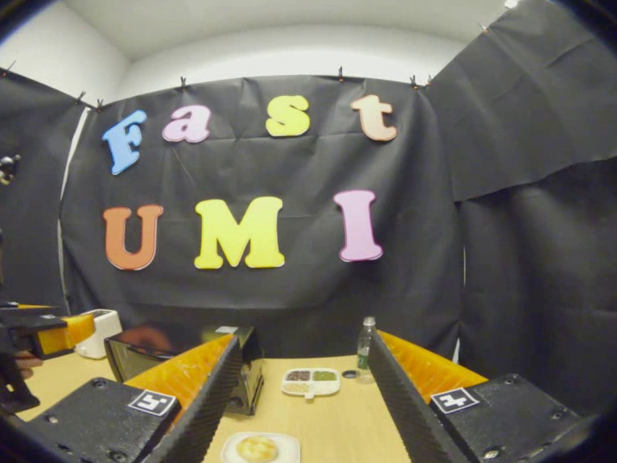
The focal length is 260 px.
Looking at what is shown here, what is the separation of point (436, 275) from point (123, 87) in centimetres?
214.4

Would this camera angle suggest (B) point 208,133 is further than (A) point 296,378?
Yes

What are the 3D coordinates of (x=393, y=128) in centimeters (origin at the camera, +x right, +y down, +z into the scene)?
(39.2, -53.7, 106.3)

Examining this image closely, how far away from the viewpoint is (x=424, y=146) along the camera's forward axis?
3.458ft

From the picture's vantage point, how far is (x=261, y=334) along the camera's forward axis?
90.0cm

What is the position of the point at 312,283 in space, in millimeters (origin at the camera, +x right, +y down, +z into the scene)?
(15, 214, 937)

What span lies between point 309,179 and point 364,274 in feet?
1.561

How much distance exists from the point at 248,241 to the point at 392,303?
61.8cm

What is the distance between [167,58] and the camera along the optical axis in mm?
1196

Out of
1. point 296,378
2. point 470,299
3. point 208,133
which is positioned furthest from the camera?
point 208,133

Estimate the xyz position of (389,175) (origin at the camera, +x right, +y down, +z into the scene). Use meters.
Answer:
(0.332, -0.257, 1.003)

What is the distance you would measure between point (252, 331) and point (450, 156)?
111.7cm

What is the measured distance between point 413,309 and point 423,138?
2.828ft

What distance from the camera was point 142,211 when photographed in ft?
3.133

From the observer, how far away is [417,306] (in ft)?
3.049

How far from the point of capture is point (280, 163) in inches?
40.44

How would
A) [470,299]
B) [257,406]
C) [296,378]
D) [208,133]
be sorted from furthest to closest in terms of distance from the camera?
[208,133], [470,299], [296,378], [257,406]

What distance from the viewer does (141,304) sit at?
892 millimetres

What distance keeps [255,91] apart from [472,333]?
1.562 meters

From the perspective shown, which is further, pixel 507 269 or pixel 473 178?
pixel 473 178

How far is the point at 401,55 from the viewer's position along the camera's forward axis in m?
1.204

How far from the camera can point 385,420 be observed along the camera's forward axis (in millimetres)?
397
